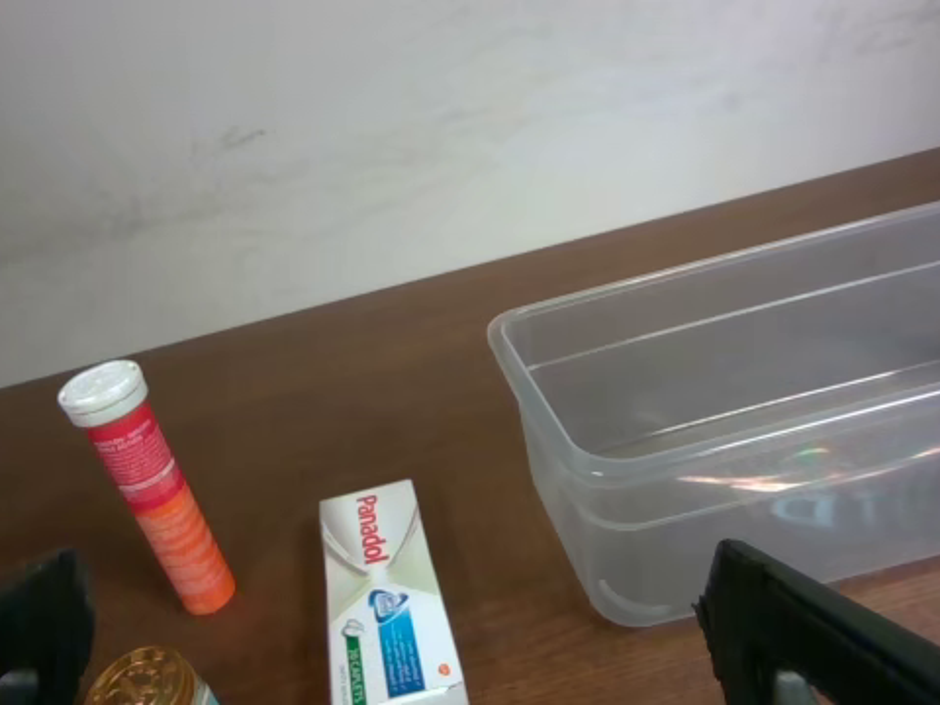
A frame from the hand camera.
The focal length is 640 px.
[INFO] jaw alignment to the white Panadol box at (390, 637): left 0.4 centimetres; down 14.4 centimetres
[INFO] axial distance tip to the white cap at (102, 392): 14.9 centimetres
[INFO] the small gold-capped jar at (151, 676) along-axis offset from fingertips: 8.5 centimetres
[INFO] Fingers up or down in cam image for the small gold-capped jar at (151, 676): down
[INFO] the small gold-capped jar at (151, 676) lateral offset from jaws: left 9.1 centimetres
[INFO] the white cap at (102, 392) lateral offset from the gripper axis: left 11.9 centimetres
